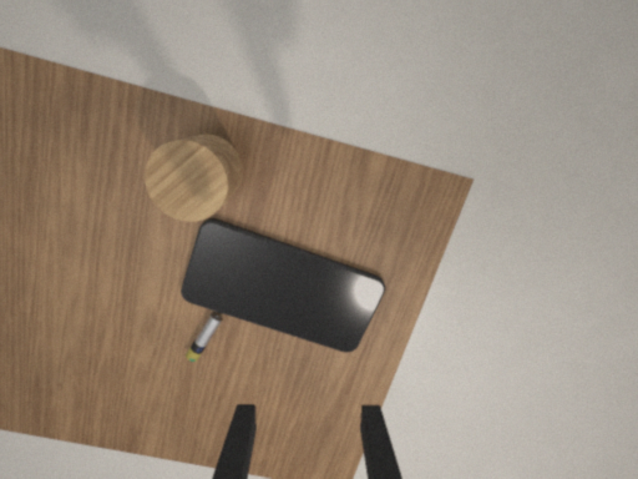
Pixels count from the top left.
Input: distance from camera to the cylinder at (193, 176), in cm? Just the number.
Output: 21.2
Input: distance from camera to the spot at pixel (547, 170), in cm? Just the number.
Output: 26.5
Input: distance from camera to the phone at (280, 286), in cm? Just the number.
Output: 28.1
Input: distance from camera to the battery at (203, 337), in cm? Just the number.
Output: 29.1
